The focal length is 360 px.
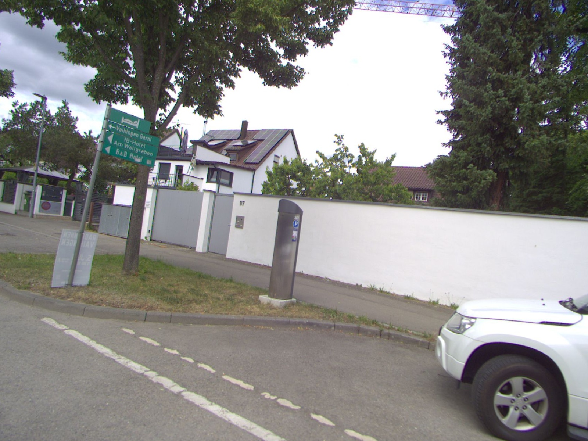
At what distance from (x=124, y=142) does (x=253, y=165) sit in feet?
91.7

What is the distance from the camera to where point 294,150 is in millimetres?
38637

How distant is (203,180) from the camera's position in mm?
30004

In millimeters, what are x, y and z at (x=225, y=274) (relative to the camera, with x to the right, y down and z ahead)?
(-1702, 1321, 9237)

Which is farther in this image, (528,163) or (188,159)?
(188,159)

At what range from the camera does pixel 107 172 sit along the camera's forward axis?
67.6 feet

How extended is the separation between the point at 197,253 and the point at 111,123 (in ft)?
25.4

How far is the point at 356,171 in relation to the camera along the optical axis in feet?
76.8

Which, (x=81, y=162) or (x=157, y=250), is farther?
(x=81, y=162)

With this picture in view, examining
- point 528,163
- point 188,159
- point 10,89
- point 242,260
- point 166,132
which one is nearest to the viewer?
point 166,132

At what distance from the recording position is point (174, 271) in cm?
870

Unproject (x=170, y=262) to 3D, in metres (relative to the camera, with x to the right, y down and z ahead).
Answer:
(-3.38, 1.12, 10.22)

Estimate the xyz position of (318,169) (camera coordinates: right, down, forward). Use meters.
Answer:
(1.83, -3.57, 26.45)

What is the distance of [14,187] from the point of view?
2172cm

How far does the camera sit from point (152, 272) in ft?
25.6

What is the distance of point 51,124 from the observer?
20815mm

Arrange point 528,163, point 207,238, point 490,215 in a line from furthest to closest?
point 207,238 → point 528,163 → point 490,215

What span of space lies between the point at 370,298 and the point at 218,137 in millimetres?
35515

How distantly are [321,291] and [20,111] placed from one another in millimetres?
21789

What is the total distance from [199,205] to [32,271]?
769cm

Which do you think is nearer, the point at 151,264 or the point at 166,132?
the point at 166,132

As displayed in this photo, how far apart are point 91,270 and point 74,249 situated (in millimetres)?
666

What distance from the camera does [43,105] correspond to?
21.4m
